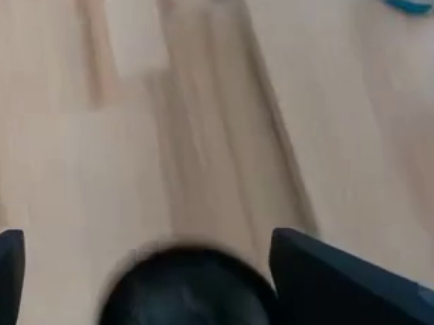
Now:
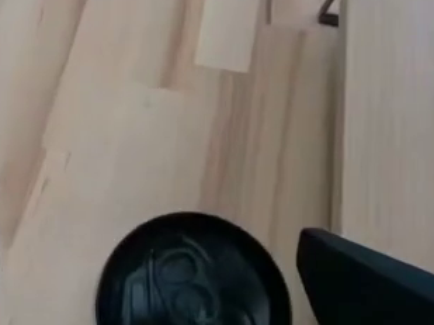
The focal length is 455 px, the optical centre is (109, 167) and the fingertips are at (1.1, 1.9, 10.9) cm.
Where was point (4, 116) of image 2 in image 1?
out of view
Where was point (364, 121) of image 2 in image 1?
[290, 79]
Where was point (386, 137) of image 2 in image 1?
[315, 86]
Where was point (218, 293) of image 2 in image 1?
[212, 311]
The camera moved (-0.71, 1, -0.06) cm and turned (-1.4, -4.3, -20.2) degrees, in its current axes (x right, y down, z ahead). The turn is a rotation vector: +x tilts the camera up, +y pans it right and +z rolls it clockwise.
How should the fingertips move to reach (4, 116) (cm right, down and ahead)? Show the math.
Match in image 1: out of view, so can't triangulate
Estimated depth: about 32.3 cm
Right of the camera = (x - centre x) * depth / focal length = (4 - 109) * 32.3 / 455 = -7.5 cm
Down from the camera = (y - centre y) * depth / focal length = (116 - 167) * 32.3 / 455 = -3.6 cm
Offset = (right, down, depth) - fingertips = (-7.5, -3.6, 32.3) - (1.1, 1.9, 10.9) = (-8.6, -5.5, 21.4) cm
Between the fingers? no
